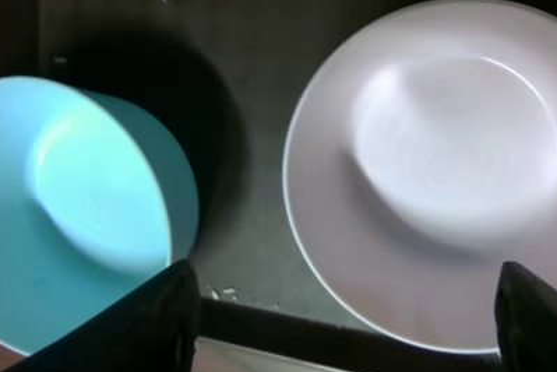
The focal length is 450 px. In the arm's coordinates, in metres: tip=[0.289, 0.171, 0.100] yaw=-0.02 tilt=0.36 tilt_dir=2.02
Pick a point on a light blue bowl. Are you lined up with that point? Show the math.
Light blue bowl: pixel (56, 190)
Where the gripper would land: (383, 189)
Error right in the picture ≈ -0.167 m
Error up in the picture ≈ -0.009 m
Picture right, in the arm's axes = (cos(yaw), sin(yaw)) = (cos(-0.02), sin(-0.02)) = (1.000, -0.020)
Picture up, in the arm's axes = (-sin(yaw), cos(yaw)) = (0.020, 1.000)
Move = error right · picture right + error up · picture up = -0.167 · (1.000, -0.020) + (-0.009) · (0.020, 1.000) = (-0.167, -0.006) m
New position = tip + move = (0.289, 0.171) + (-0.167, -0.006) = (0.122, 0.165) m
Length of the move = √((-0.167)² + (-0.006)²) = 0.167 m
Lined up (within 0.02 m)? 0.167 ≥ 0.02, so no
